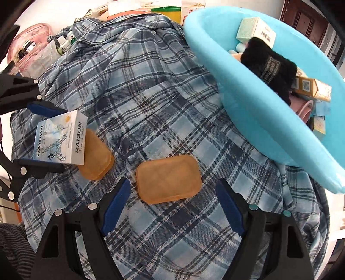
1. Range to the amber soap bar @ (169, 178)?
4.7 in
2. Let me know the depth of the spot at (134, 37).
6.4 in
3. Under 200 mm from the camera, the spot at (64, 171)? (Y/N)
Y
